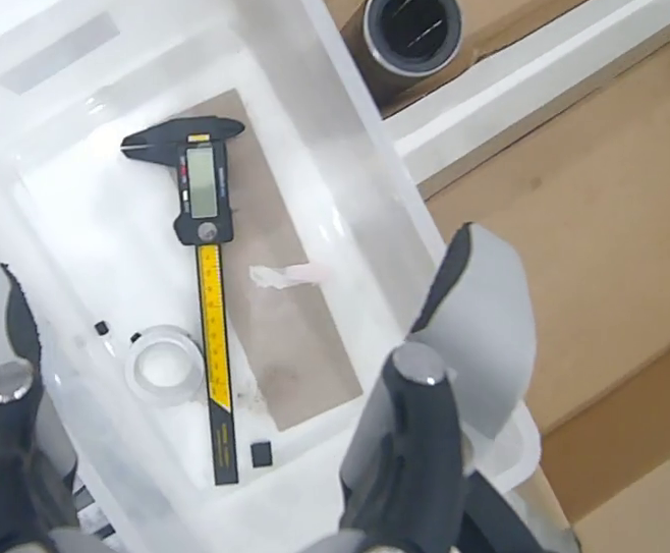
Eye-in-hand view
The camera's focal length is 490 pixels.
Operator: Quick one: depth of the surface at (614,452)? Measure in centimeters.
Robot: 35.1 cm.
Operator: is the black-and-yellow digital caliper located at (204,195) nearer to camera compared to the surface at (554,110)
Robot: Yes.
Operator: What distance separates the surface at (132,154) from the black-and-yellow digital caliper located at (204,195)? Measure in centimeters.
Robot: Close to 4.9 cm.
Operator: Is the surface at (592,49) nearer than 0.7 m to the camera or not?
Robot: Yes.
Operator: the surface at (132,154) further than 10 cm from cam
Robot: Yes.
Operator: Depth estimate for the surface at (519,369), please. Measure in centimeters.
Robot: About 10.2 cm.
